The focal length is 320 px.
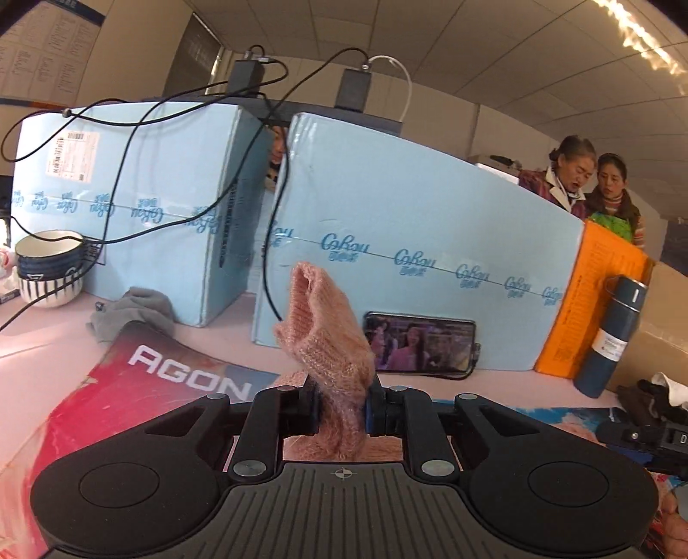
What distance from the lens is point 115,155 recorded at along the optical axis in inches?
12.14

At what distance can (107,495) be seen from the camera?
0.041 m

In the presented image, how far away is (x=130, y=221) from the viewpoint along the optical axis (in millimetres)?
336

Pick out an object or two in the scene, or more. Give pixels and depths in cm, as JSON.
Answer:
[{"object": "desk mat", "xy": [129, 387], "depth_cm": 23.5}]

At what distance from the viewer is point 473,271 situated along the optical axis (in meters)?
0.395

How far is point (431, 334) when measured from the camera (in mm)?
400

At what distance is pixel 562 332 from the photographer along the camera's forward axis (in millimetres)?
470

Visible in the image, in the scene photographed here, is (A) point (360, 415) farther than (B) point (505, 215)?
No

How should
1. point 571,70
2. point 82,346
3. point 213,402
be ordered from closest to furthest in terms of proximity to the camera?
1. point 213,402
2. point 82,346
3. point 571,70

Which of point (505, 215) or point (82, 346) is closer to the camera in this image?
point (82, 346)

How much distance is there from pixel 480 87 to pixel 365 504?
4.095 meters

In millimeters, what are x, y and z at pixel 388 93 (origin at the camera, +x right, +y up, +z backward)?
(545, 2554, -3421)

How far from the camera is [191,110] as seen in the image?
0.286m

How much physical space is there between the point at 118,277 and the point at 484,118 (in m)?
4.371

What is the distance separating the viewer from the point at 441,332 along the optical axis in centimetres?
40.2

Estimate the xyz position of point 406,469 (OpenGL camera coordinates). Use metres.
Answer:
(0.013, -0.037, -0.061)

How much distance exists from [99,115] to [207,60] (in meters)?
3.904

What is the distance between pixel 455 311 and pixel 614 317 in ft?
1.032
